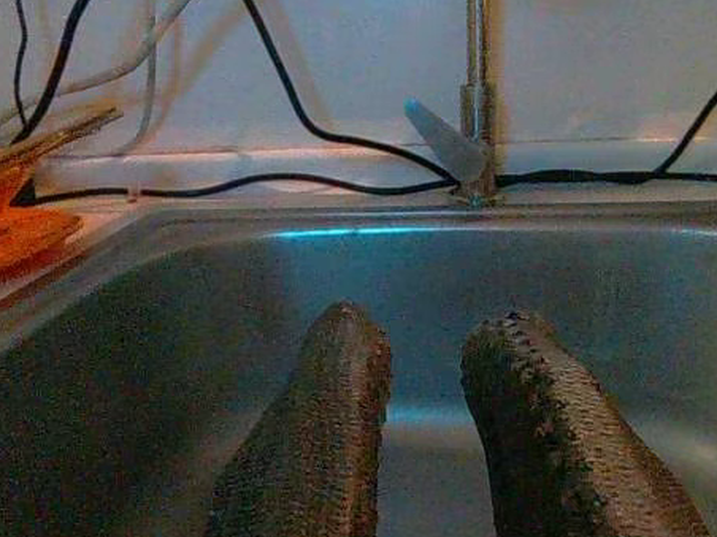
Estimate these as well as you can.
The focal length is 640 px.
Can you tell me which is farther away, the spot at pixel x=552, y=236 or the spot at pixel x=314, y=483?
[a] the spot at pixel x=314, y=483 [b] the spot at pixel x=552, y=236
[b] the spot at pixel x=552, y=236
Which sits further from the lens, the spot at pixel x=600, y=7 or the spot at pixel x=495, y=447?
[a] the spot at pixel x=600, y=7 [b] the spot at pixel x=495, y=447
[a] the spot at pixel x=600, y=7
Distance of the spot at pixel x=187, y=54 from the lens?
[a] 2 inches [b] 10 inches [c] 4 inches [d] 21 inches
[d] 21 inches
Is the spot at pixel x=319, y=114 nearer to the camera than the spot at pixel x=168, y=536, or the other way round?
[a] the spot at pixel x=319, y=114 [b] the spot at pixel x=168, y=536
[b] the spot at pixel x=168, y=536
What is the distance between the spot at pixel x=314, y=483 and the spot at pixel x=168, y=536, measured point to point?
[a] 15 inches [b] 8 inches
[a] 15 inches
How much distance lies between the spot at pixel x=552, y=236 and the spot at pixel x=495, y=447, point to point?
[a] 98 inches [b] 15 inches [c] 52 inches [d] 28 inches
[b] 15 inches
